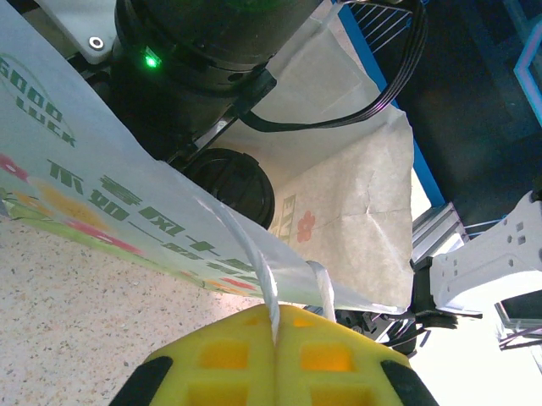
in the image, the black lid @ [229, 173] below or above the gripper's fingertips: above
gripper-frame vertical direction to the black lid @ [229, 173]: down
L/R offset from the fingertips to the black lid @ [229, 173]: left: 3.7 cm
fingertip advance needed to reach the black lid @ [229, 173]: 16.9 cm
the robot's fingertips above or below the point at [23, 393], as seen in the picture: above
